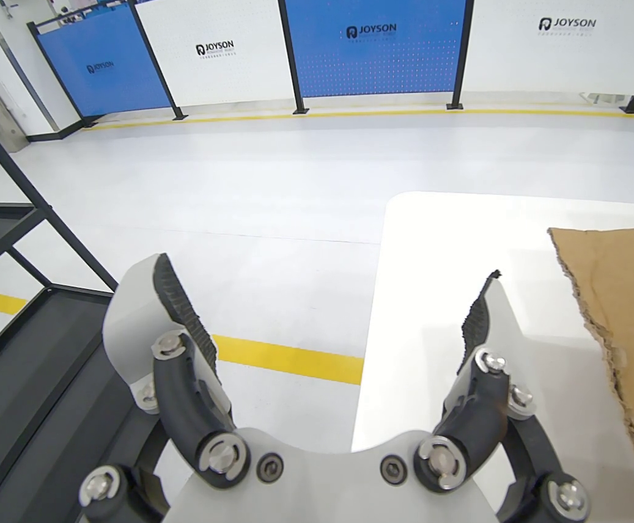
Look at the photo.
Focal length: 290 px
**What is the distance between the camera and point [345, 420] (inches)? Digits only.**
35.7

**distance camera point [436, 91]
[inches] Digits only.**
94.6

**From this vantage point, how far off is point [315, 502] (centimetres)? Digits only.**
5.7

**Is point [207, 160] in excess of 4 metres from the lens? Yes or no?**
No

